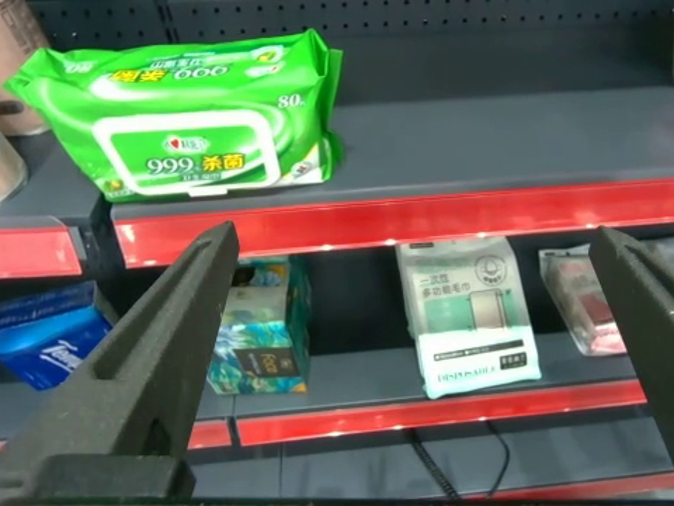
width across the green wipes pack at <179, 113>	0.11 metres
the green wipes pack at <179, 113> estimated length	0.19 metres
